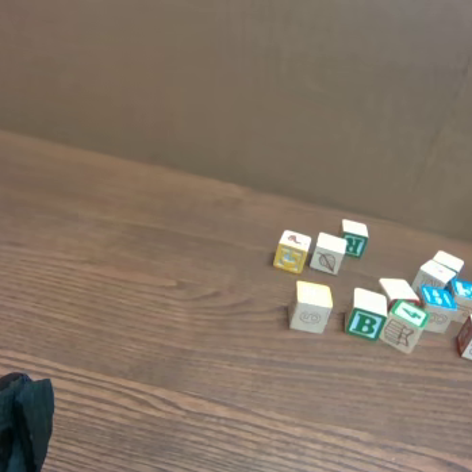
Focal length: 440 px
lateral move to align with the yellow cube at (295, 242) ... right: 0.04 m
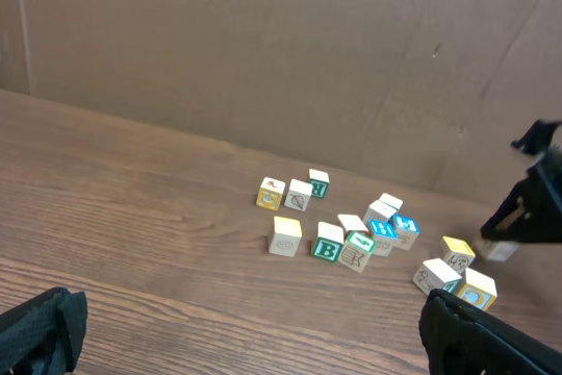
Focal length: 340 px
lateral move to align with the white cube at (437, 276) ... right: 0.21 m
